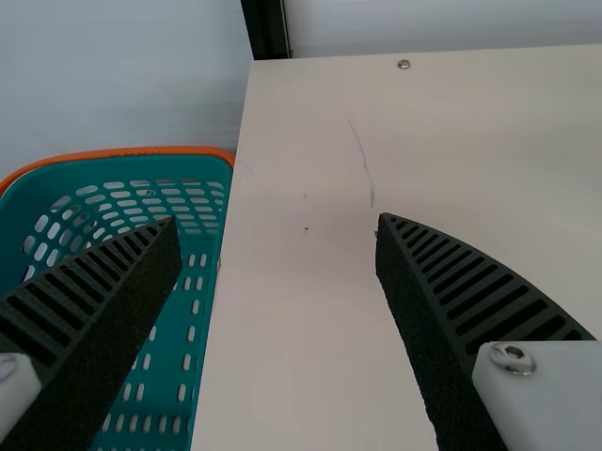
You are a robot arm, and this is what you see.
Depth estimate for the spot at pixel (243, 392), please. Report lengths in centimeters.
25.2 centimeters
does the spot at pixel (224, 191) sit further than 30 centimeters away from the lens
yep
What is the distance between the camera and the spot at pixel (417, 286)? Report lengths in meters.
0.092 meters
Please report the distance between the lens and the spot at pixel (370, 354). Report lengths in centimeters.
25.7 centimeters
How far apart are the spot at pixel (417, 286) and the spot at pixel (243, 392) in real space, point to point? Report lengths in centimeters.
20.2 centimeters
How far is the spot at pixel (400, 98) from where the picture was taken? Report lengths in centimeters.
36.8 centimeters
